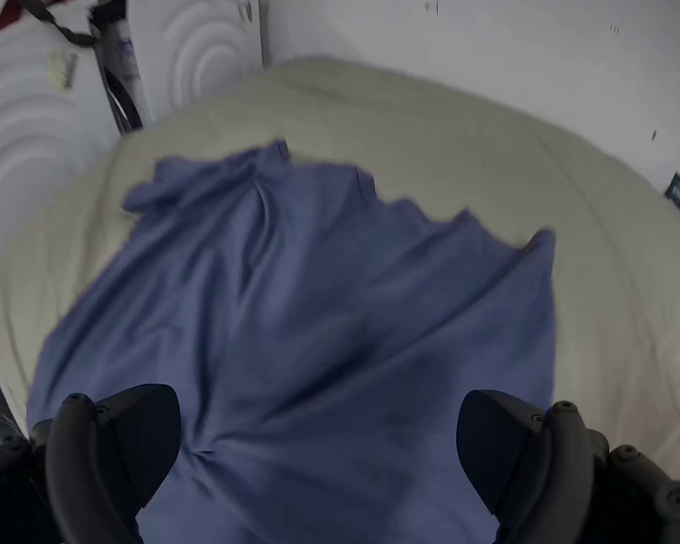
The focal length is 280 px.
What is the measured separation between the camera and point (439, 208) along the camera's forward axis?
292 mm

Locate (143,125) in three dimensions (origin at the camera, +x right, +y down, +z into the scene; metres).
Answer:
(-0.500, -0.378, 0.531)

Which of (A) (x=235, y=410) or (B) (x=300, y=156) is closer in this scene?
(A) (x=235, y=410)

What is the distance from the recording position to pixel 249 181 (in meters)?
0.281

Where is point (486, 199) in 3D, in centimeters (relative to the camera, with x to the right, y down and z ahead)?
(18.6, -9.0, 31.4)

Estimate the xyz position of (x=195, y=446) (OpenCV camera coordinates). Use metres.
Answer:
(-0.089, 0.111, 0.138)

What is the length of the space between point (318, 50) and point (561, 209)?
3.306ft

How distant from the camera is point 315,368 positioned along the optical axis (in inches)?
7.03

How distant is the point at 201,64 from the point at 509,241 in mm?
860

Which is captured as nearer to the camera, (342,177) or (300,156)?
(342,177)

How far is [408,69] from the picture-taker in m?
0.807

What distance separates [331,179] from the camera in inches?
11.10

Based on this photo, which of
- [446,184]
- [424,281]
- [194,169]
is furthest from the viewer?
[446,184]

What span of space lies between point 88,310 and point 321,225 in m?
0.229

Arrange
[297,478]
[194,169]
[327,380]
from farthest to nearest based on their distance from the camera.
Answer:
1. [194,169]
2. [327,380]
3. [297,478]

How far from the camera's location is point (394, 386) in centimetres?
17.3

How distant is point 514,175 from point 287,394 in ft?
1.400

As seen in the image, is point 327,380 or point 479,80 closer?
point 327,380

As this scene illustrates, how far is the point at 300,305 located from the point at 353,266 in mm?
57

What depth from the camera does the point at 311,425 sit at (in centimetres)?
15.6

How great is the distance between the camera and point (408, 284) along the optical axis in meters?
0.223

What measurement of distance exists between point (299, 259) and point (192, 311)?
0.098 meters

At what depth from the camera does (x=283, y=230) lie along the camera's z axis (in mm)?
250
